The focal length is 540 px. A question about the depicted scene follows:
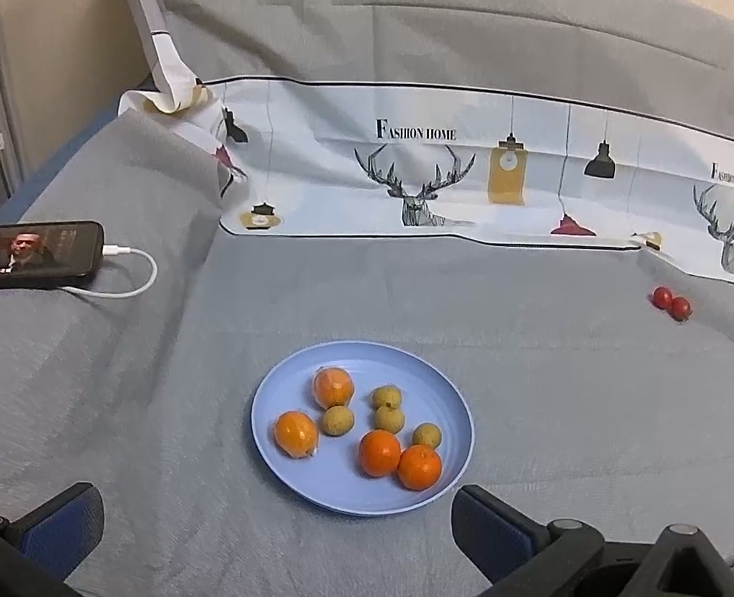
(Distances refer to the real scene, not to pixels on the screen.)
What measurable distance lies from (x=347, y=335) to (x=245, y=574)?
0.947ft

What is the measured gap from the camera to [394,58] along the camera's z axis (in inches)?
29.15

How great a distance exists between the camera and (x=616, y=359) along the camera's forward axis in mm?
602

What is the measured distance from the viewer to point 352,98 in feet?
2.486

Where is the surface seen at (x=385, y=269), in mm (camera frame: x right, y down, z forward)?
(24, -37, 685)

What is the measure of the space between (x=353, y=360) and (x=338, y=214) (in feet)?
1.040

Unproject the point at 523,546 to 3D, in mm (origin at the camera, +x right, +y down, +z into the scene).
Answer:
(34, 50, 100)

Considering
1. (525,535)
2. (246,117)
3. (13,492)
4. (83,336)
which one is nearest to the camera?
(525,535)

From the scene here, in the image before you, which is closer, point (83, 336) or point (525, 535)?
point (525, 535)

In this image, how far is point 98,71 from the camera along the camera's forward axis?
0.886m

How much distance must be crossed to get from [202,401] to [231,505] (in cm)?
11.5

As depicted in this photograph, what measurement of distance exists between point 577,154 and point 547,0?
252mm

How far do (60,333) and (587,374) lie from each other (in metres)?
0.532

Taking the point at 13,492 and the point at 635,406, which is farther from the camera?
the point at 635,406

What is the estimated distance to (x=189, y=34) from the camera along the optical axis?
694mm

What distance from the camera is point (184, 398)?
47.0 centimetres

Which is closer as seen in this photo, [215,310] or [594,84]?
[215,310]

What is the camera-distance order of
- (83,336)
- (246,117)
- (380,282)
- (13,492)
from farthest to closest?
(246,117)
(380,282)
(83,336)
(13,492)

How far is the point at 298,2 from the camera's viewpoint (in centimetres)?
69.7

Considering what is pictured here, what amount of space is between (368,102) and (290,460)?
54.4 centimetres

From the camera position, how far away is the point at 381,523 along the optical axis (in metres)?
0.402

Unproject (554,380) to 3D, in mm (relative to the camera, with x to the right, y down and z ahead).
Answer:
(208, 84, 562)

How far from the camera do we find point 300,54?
722 mm
